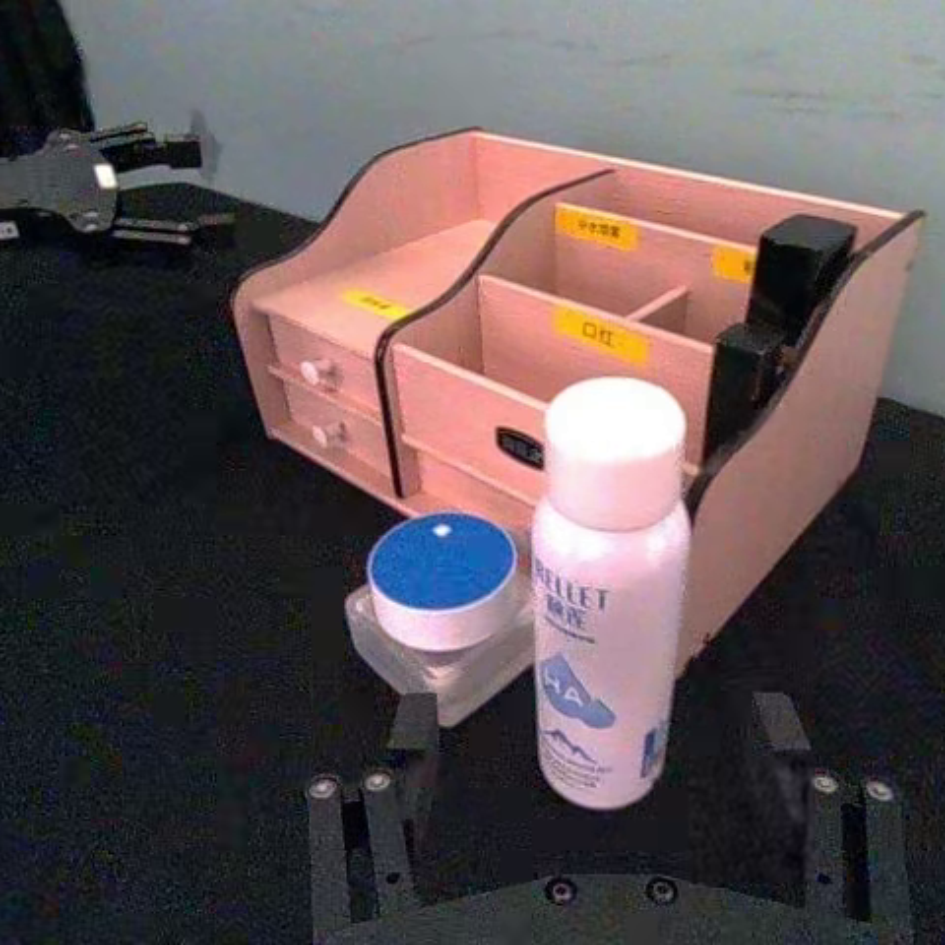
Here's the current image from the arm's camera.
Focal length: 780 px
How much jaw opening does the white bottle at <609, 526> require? 4.1cm
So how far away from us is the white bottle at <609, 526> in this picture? 19.3cm
